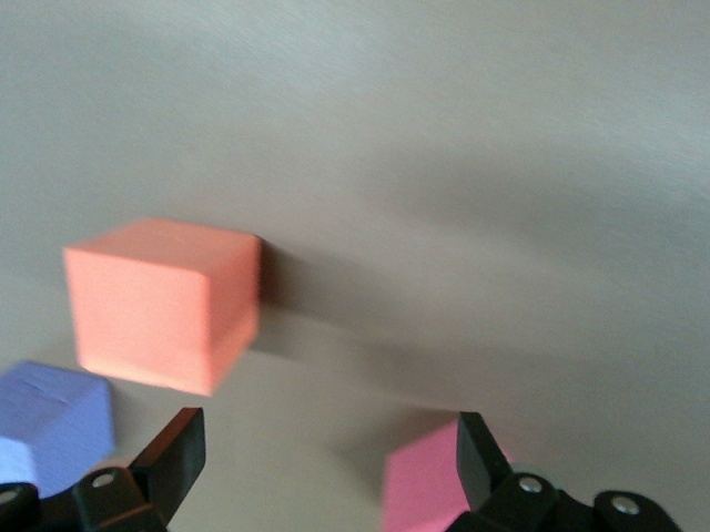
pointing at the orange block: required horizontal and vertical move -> The offset is 0.070 meters to the left and 0.049 meters up.
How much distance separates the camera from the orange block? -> Depth: 0.176 meters.
